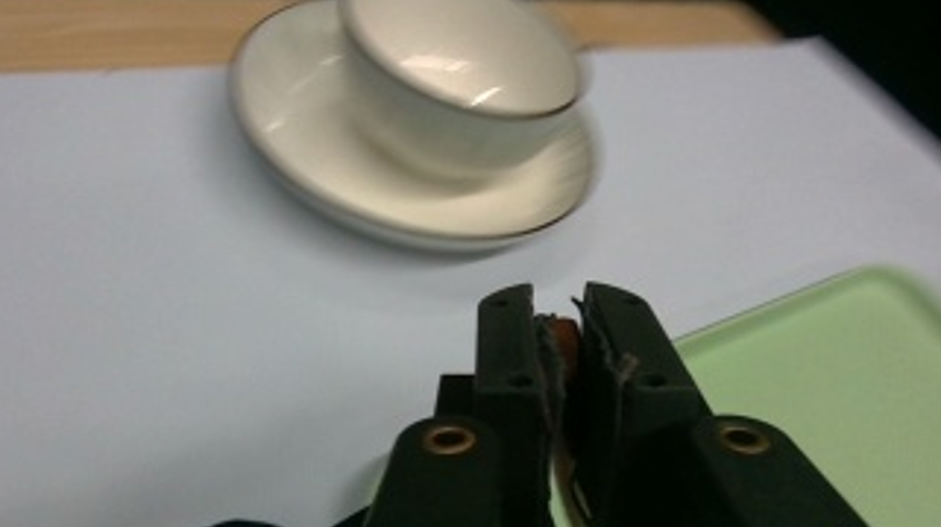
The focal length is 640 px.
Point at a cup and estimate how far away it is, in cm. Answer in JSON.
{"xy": [464, 77], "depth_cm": 32.7}
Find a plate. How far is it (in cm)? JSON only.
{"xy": [323, 159], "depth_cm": 30.3}
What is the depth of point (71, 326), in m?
0.226
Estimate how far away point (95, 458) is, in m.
0.204
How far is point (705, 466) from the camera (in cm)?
6.8
